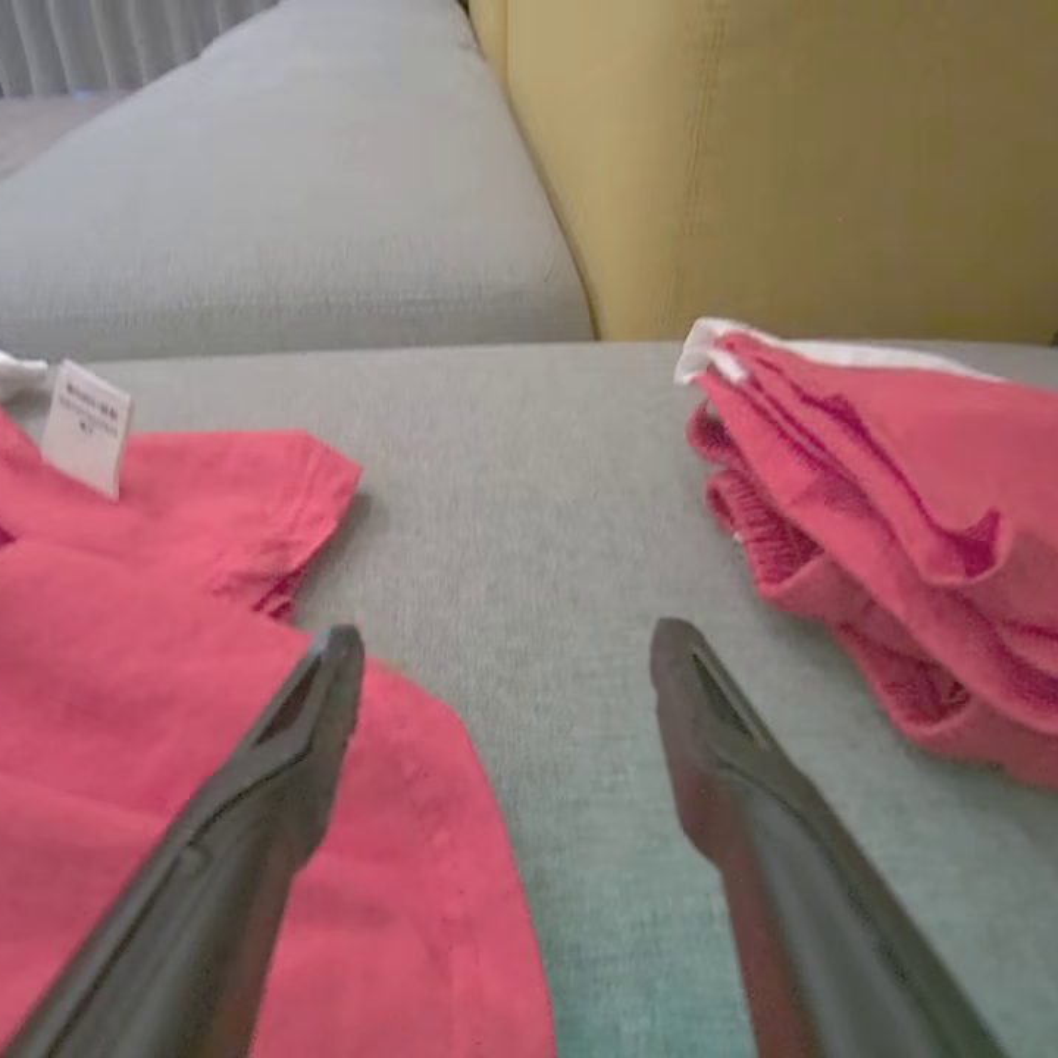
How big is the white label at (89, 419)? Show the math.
Real span ≈ 3.0 cm
Edges: (77, 478), (99, 377)
Span in pixels = √((99 − 77)² + (478 − 377)²) = 103 px
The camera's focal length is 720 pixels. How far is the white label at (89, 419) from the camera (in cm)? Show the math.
Depth = focal length × real span / span in pixels = 720 × 3.0 / 103 = 21.0 cm
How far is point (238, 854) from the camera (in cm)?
7.2
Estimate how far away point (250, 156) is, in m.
0.631
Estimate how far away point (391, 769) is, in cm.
15.3
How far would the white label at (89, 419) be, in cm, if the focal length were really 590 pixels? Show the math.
Depth = focal length × real span / span in pixels = 590 × 3.0 / 103 = 17.2 cm
